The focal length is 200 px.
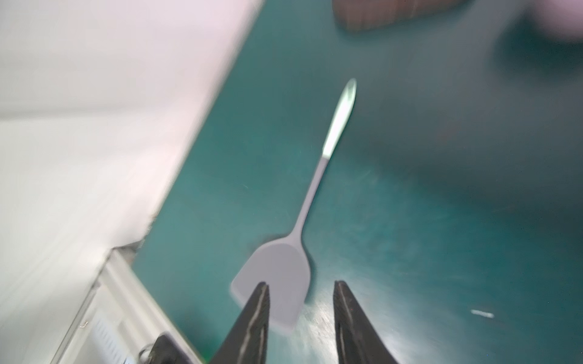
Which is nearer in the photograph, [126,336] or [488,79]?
[488,79]

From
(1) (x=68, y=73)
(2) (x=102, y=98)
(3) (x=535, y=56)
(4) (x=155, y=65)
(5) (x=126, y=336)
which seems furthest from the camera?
(5) (x=126, y=336)

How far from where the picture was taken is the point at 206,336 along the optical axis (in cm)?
30.8

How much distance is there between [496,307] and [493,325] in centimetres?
1.6

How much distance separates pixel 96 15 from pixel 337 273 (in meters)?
0.435

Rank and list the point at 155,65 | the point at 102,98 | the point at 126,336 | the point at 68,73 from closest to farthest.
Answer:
the point at 68,73 → the point at 102,98 → the point at 155,65 → the point at 126,336

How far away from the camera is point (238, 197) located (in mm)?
338

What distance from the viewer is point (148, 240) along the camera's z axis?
390 millimetres

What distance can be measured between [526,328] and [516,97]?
0.228m

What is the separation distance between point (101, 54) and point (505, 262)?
54.2 centimetres

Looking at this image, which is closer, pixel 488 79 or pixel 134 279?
pixel 488 79

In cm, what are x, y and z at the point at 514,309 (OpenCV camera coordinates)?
(21.2, 12.2, 20.0)

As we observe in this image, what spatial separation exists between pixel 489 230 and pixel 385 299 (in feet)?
0.432

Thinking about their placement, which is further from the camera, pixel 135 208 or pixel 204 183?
pixel 135 208

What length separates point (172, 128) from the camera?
15.46 inches

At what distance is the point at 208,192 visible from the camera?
0.363 m

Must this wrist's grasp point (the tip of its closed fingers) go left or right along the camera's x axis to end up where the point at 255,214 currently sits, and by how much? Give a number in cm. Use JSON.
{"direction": "left", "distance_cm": 6.8}

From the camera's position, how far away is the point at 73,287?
37.9cm

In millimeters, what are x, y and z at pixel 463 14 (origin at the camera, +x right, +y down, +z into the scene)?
(223, -206, 275)

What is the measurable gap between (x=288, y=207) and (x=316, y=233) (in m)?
0.055

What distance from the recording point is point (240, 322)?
2.93 inches

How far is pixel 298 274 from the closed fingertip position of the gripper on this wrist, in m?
0.185

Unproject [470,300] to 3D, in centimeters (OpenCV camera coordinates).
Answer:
(17.9, 11.9, 21.2)

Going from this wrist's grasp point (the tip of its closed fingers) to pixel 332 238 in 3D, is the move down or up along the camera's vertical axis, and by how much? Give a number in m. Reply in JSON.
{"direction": "down", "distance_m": 0.026}

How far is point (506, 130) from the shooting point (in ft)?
0.761

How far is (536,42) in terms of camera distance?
0.240m

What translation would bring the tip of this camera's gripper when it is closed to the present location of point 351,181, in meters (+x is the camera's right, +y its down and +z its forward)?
(0.072, -0.045, 0.184)
